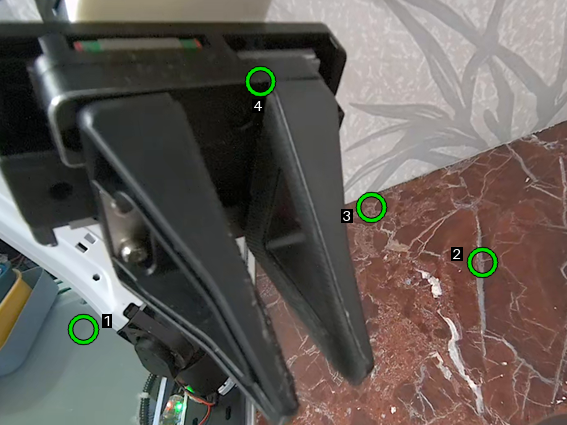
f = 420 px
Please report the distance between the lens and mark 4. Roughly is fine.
around 13 cm

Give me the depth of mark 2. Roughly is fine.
around 47 cm

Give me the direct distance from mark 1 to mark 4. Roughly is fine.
around 68 cm

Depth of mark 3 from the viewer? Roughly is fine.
around 64 cm

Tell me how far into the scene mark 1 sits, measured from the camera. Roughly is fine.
around 70 cm

